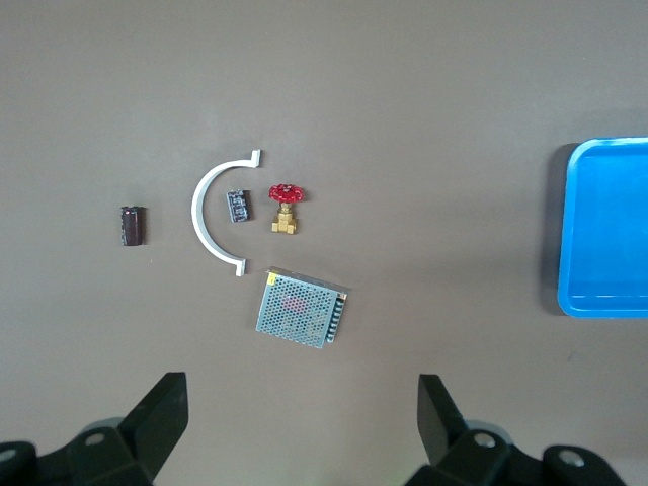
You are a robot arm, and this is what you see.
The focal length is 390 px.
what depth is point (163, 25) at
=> About 585 mm.
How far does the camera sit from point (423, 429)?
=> About 140 mm.
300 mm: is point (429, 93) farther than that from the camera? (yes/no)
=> Yes.
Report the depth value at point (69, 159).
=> About 631 mm.
